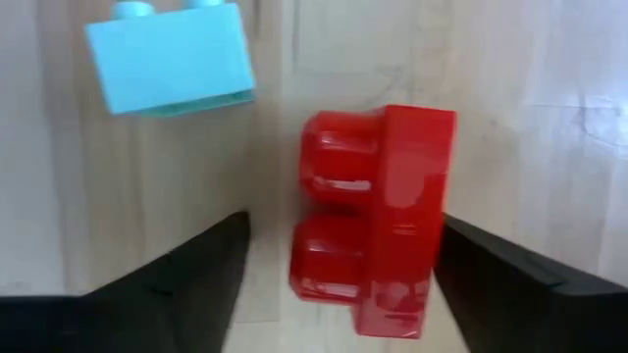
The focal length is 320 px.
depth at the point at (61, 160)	0.094m
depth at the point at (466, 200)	0.116m
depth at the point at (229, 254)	0.087m
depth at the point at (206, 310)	0.074m
